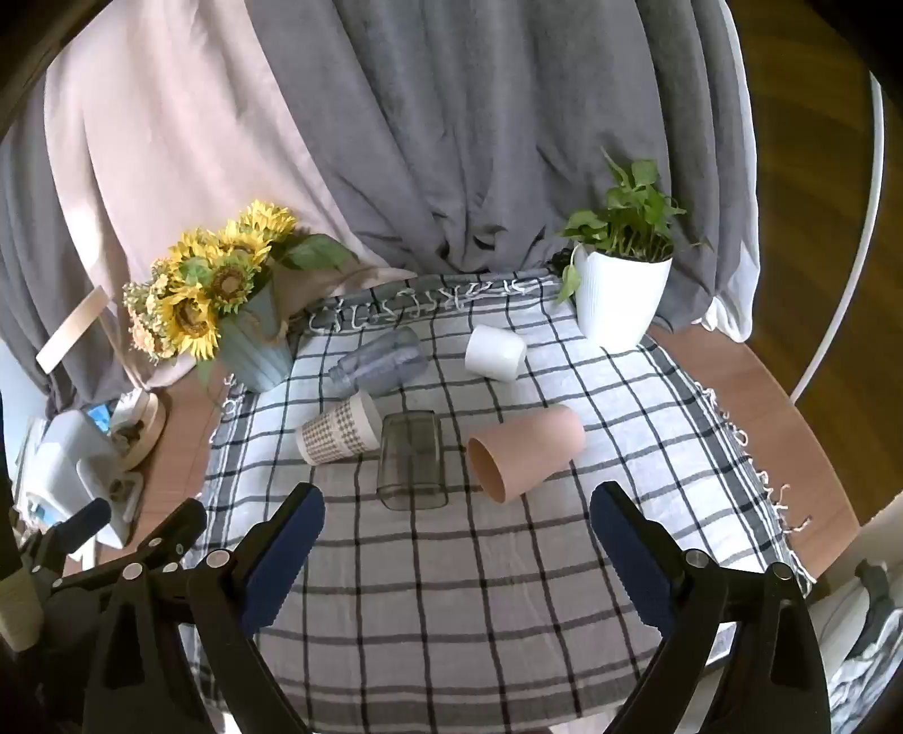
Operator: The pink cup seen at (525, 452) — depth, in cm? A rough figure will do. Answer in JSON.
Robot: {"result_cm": 31}
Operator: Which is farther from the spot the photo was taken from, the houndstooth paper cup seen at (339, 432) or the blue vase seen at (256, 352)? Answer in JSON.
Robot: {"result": "blue vase"}
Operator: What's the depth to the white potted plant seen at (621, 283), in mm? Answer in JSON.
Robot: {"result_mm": 388}
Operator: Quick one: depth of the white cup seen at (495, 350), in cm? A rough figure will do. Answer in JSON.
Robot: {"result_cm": 43}
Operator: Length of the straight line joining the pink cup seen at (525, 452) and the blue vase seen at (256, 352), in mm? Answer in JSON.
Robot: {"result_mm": 394}
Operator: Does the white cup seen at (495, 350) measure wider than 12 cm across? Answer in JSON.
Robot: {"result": false}
